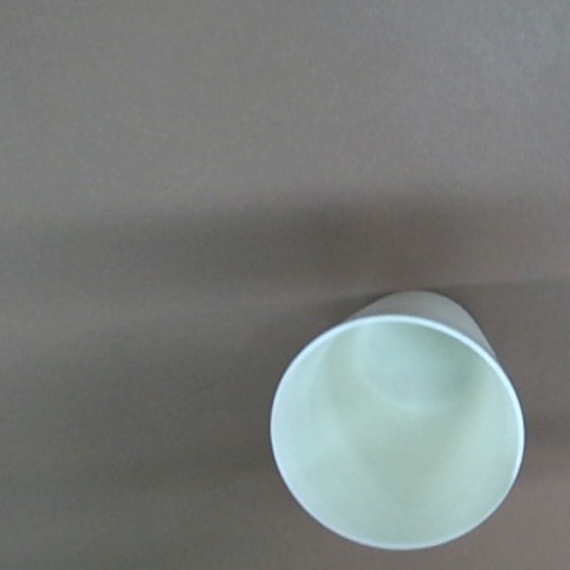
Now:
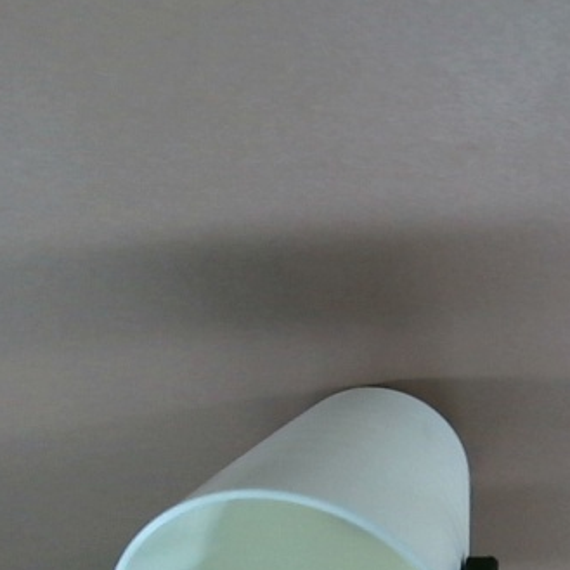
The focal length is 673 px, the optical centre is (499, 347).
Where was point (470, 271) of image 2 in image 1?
[486, 207]
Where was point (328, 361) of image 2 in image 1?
[375, 276]
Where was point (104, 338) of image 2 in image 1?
[202, 256]
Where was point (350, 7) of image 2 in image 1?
[399, 1]
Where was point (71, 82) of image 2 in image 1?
[182, 55]
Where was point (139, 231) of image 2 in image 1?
[231, 172]
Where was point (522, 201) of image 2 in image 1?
[527, 154]
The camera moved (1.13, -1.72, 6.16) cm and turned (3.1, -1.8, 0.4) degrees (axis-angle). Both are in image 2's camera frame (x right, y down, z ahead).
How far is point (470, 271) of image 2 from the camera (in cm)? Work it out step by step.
Match in image 1: (486, 207)
Lens distortion: small
Corrected for the turn = (486, 207) rotated by (-3.1, 1.8, -0.4) degrees = (506, 245)
Shift in x = 506 − 470 = 36 px
Pixels from centre = 506 − 499 = 7 px
Depth = (focal length × move right − pixels from centre × move ahead) ÷ shift = (673 × 1.13 − 7 × 6.16) ÷ 36 = (760.49 − 43.12) ÷ 36 = 717.37 ÷ 36 = 19.9 cm
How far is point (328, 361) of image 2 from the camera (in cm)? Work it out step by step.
Match in image 1: (375, 276)
Lens distortion: small
Corrected for the turn = (375, 276) rotated by (-3.1, 1.8, -0.4) degrees = (397, 314)
Shift in x = 397 − 328 = 69 px
Pixels from centre = 397 − 499 = -102 px
Depth = (focal length × move right − pixels from centre × move ahead) ÷ shift = (673 × 1.13 − (-102) × 6.16) ÷ 69 = (760.49 − (-628.32)) ÷ 69 = 1388.81 ÷ 69 = 20.1 cm
